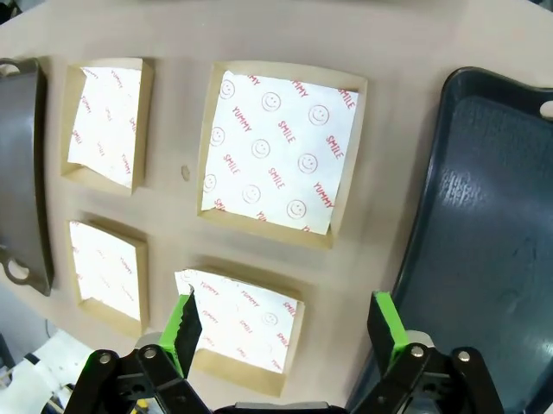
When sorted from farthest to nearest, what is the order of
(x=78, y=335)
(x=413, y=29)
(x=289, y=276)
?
(x=78, y=335) > (x=289, y=276) > (x=413, y=29)

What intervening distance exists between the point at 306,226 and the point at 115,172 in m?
0.229

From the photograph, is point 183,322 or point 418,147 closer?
point 183,322

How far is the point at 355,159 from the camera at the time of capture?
259 millimetres

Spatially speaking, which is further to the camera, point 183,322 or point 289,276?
point 289,276

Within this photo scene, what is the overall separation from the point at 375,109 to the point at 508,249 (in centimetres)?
18.1

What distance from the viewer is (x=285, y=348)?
0.332 metres

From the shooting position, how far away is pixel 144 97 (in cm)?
28.5

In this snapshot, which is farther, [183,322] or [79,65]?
[79,65]

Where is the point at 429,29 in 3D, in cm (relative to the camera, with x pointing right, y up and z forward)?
(12.7, 15.7, 21.4)

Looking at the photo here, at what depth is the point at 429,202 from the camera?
0.245 metres

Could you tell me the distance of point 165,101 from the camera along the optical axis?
0.957 feet

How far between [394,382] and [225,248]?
257 millimetres

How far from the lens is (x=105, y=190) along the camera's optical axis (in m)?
0.325

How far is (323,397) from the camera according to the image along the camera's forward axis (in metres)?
0.342

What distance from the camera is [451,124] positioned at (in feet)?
0.755

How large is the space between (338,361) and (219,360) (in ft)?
0.482

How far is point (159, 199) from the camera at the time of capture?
12.72 inches

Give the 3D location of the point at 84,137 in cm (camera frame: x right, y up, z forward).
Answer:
(-24.5, 9.5, 33.0)

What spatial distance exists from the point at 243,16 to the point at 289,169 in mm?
152

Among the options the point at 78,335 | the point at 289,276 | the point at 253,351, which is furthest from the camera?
the point at 78,335

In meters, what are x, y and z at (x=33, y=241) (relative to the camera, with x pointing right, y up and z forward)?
(-0.425, -0.047, 0.419)

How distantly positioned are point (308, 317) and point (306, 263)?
64mm
